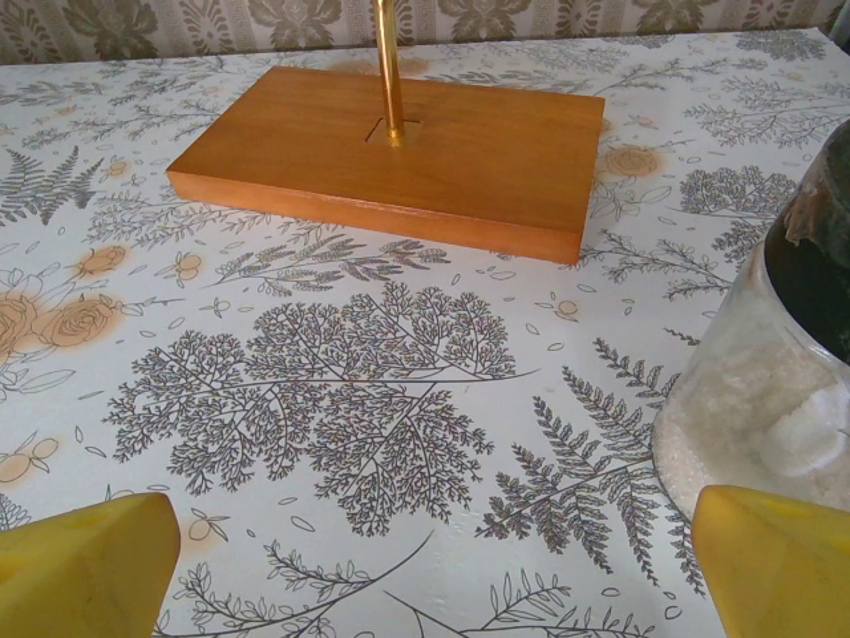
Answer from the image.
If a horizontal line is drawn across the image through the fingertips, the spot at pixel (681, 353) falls above it.
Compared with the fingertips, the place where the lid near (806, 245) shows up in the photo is higher.
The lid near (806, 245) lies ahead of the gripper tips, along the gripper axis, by 2 cm.
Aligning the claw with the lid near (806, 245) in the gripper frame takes 7 cm to the right and 4 cm up.
